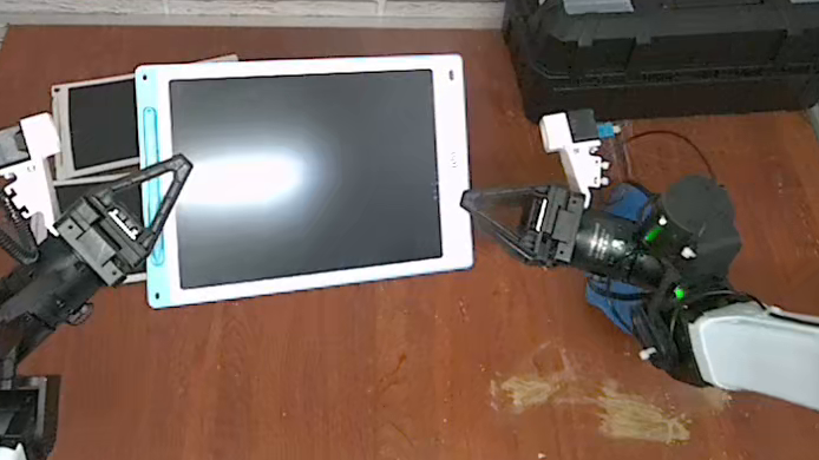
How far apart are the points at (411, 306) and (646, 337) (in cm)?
30.2
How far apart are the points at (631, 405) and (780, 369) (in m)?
0.330
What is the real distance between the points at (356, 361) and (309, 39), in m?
0.483
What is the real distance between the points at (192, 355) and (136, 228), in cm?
32.5
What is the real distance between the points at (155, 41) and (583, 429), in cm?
74.3
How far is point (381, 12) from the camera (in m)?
1.261
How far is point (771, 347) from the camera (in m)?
0.598
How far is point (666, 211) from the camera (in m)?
0.683
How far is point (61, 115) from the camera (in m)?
1.115
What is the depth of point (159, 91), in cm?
67.0
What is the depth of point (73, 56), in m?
1.201
